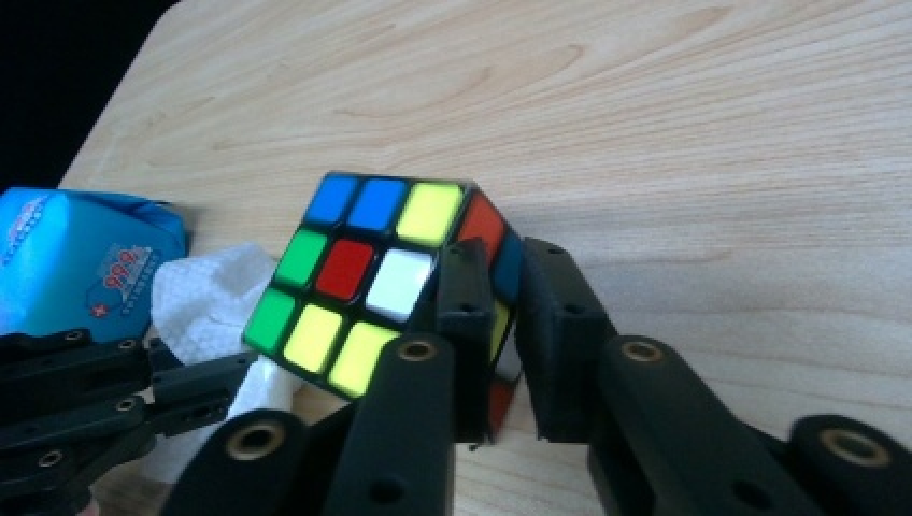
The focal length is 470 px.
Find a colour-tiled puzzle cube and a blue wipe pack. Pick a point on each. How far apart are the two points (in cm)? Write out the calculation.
Colour-tiled puzzle cube: pixel (355, 271), depth ≈ 10.7 cm
Blue wipe pack: pixel (87, 241), depth ≈ 23.3 cm
Offset in the image plane ≈ 16.3 cm
Depth offset = 23.3 − 10.7 = 12.6 cm
Straight-line distance = √(offset in the image plane² + depth offset²) = √(16.3² + 12.6²) = 20.6 cm
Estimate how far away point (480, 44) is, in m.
0.222
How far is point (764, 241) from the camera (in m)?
0.125
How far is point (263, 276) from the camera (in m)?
0.182
